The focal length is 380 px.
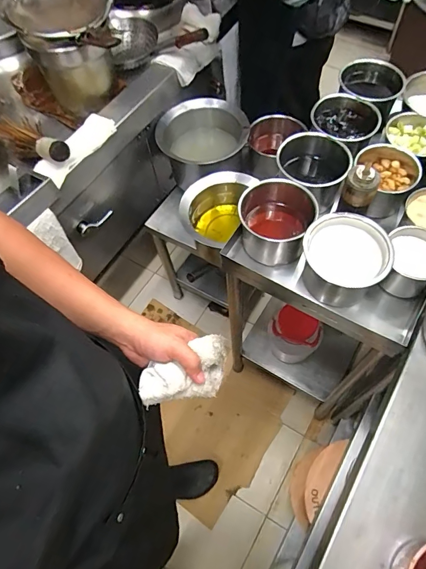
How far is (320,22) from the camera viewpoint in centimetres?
113.6

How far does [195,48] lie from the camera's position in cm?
113.3

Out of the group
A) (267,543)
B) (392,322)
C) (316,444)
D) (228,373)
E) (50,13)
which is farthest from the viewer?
(228,373)

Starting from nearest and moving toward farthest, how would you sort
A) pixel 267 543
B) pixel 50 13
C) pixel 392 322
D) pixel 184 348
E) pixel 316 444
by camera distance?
pixel 184 348 < pixel 392 322 < pixel 50 13 < pixel 267 543 < pixel 316 444

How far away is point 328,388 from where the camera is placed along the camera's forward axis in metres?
1.173

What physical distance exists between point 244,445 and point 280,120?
3.605 ft

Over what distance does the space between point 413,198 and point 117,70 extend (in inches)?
34.89

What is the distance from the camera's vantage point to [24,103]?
3.704 ft

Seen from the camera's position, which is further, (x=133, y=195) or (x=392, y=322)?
(x=133, y=195)

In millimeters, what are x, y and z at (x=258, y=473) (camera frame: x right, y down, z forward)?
(153, 640, 1235)

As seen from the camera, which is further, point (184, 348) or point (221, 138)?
point (221, 138)

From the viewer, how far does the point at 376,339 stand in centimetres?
66.8

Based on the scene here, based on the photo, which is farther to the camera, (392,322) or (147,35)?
(147,35)

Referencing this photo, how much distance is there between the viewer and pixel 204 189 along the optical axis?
1065 mm

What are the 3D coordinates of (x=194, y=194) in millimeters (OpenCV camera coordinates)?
(-49, -241, 1026)

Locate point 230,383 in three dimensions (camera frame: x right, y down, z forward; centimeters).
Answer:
(6.6, 36.9, 137.3)

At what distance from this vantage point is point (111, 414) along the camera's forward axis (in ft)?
1.195

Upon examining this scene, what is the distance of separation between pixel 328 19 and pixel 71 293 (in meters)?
1.137

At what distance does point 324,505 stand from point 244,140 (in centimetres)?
102.8

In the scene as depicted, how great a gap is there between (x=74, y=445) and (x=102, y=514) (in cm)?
13.2

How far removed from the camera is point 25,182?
90.0cm

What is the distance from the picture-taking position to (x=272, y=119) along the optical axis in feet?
3.976

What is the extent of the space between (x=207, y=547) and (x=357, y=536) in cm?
79.9
